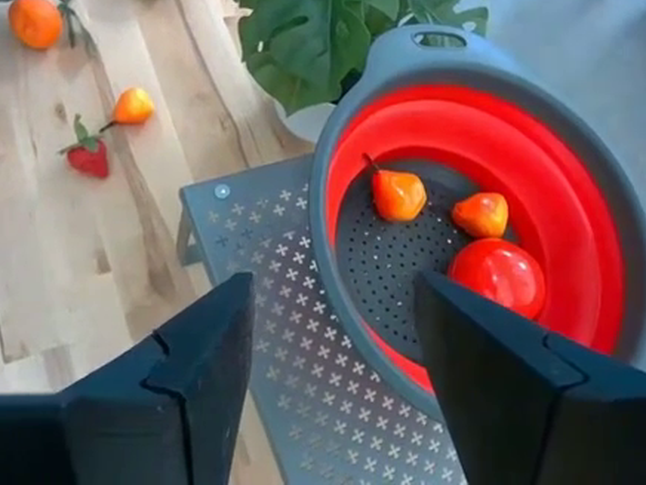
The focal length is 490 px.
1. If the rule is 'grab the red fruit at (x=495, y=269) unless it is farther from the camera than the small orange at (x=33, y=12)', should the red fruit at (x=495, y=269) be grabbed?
yes
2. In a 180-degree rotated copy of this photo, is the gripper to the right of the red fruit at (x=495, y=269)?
yes
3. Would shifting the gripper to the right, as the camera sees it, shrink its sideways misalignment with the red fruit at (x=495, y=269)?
yes
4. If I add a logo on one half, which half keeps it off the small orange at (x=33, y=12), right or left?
right
